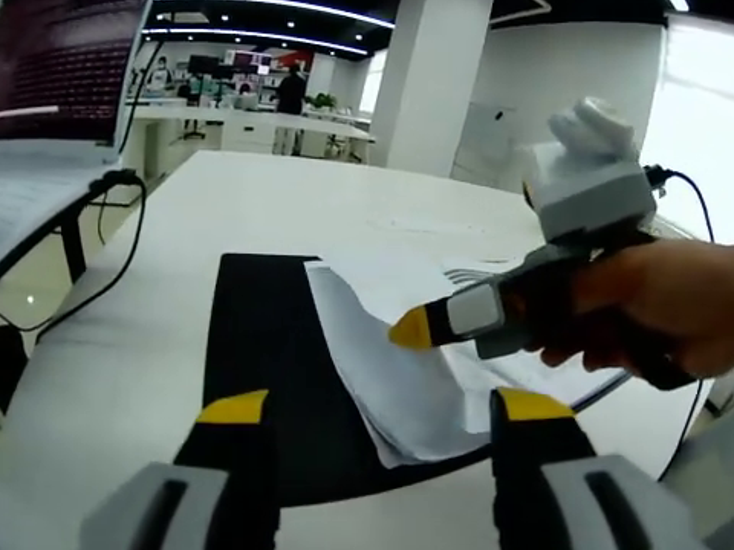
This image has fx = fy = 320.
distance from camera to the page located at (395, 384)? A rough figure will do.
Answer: The distance from the camera to the page located at (395, 384) is 10 inches.
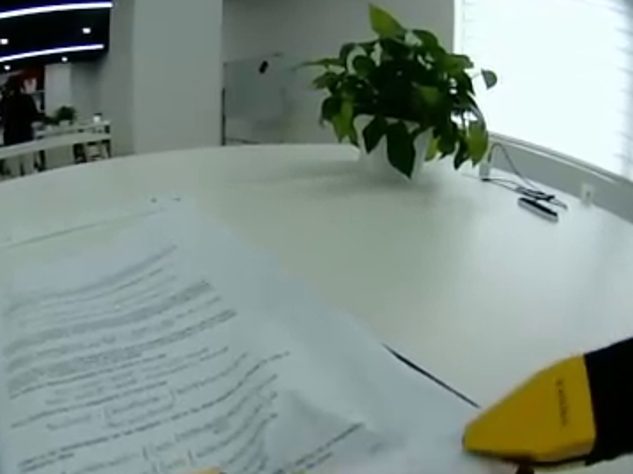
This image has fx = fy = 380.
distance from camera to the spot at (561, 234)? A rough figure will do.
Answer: The distance from the camera to the spot at (561, 234) is 23 inches.
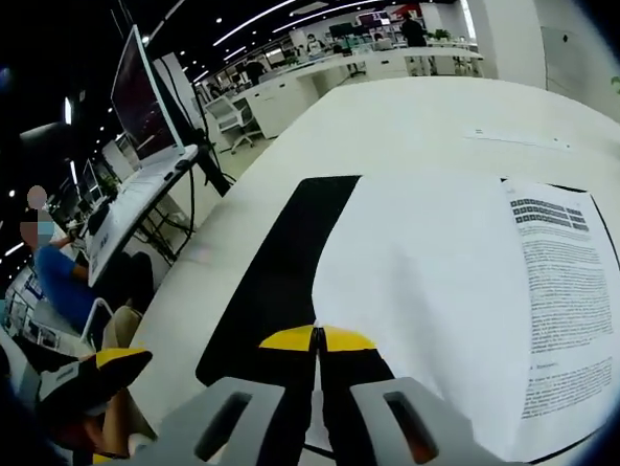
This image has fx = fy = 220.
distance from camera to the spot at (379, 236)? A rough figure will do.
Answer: The distance from the camera to the spot at (379, 236) is 9 inches.
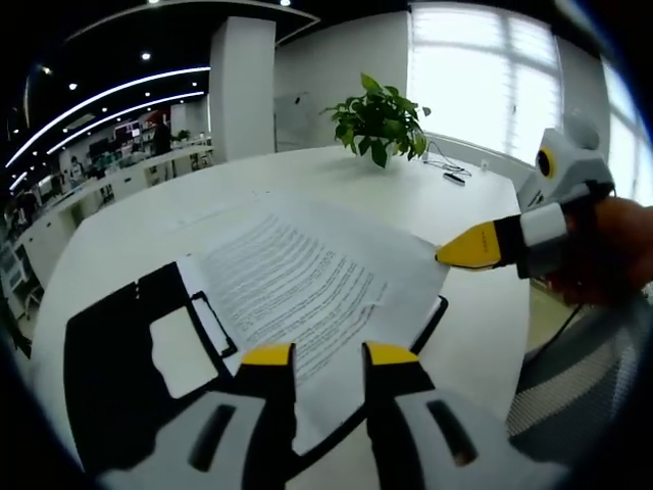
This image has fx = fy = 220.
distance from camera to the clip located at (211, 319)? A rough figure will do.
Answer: The distance from the camera to the clip located at (211, 319) is 7 inches.
